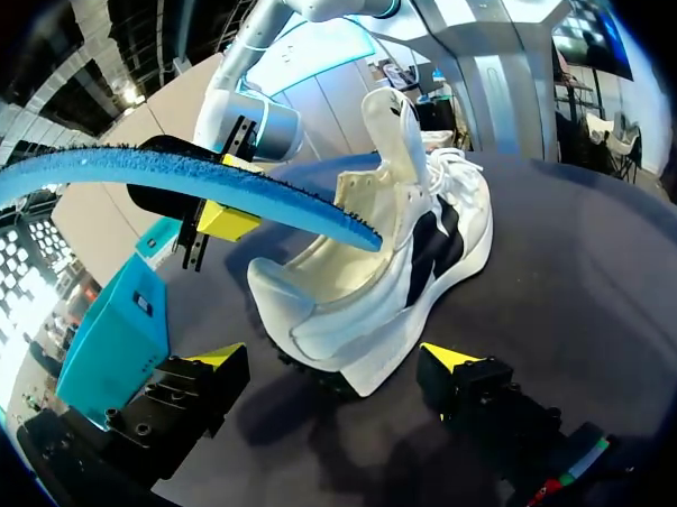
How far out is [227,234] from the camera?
12.0 centimetres

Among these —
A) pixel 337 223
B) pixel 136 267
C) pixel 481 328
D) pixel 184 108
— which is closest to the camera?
pixel 337 223

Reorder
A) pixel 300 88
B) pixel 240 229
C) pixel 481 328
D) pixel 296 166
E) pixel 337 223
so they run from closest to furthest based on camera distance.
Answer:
pixel 337 223, pixel 240 229, pixel 481 328, pixel 296 166, pixel 300 88

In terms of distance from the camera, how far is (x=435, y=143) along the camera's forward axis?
76.67 inches

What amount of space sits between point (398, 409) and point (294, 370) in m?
0.107

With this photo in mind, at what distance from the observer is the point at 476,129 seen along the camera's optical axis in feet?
2.018

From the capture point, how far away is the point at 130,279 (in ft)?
1.151

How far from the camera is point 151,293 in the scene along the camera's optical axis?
1.356 ft

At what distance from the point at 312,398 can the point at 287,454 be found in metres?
0.058

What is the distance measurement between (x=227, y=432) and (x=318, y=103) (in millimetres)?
2676

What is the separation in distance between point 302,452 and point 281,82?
210.4cm

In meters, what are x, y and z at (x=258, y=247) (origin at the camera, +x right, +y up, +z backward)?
(-0.155, 0.012, -0.444)

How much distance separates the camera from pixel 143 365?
0.880ft

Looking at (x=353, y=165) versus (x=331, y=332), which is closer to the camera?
(x=331, y=332)

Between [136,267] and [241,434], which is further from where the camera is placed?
[136,267]

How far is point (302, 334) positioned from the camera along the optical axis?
0.127 m

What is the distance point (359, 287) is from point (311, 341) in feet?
0.137

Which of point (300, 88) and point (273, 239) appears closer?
point (273, 239)

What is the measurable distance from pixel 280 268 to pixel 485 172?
14.00 inches

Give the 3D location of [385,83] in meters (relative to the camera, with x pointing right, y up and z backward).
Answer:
(0.627, 2.227, -2.486)

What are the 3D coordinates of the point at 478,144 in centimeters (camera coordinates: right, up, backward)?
(48.4, 37.8, -65.2)

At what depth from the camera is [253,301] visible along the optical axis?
1.053ft

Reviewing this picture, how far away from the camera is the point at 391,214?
219 mm
